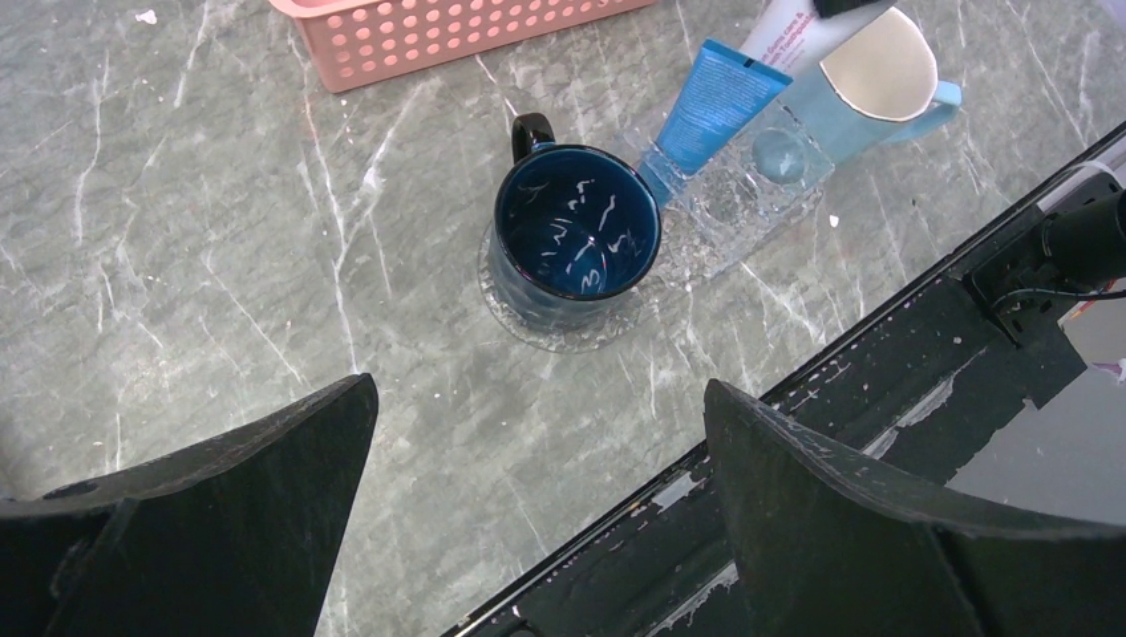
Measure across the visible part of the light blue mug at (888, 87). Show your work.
Actual size ≈ 8.6 cm
Edge pixels: (816, 141), (933, 54)
Apparent size = √((933 - 816)² + (141 - 54)²) = 146 px
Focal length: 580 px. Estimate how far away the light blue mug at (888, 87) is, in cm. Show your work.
Distance = focal length · actual size / apparent size = 580 · 8.6 / 146 = 34.2 cm
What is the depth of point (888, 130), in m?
0.34
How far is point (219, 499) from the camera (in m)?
0.08
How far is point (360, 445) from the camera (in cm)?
14.0
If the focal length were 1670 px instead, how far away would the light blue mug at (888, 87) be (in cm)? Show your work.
Distance = focal length · actual size / apparent size = 1670 · 8.6 / 146 = 98.4 cm
